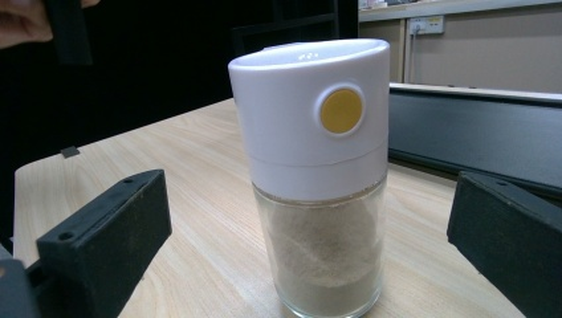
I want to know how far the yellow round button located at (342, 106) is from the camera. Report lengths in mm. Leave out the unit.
84
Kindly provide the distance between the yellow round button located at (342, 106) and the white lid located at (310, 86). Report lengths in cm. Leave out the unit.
1.1
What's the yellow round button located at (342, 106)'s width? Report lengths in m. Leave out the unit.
0.013
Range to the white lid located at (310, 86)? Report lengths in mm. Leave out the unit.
81
